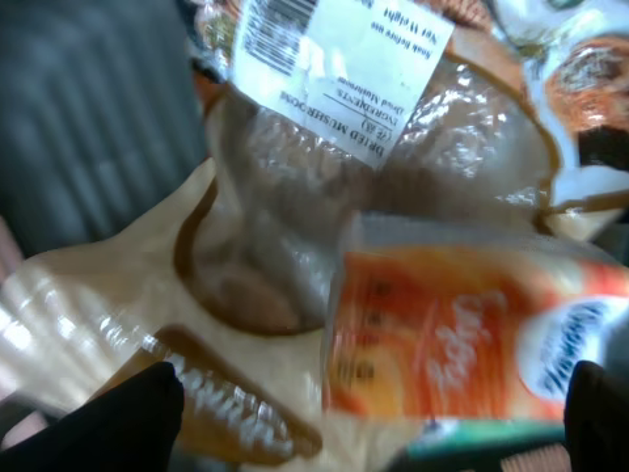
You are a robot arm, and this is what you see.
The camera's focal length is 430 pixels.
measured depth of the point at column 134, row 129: 7 in
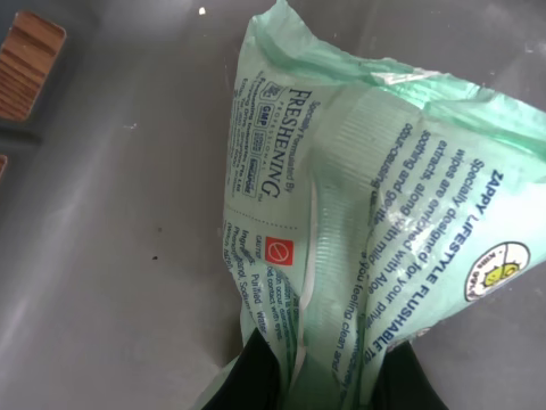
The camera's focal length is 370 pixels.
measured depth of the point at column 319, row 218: 3 in
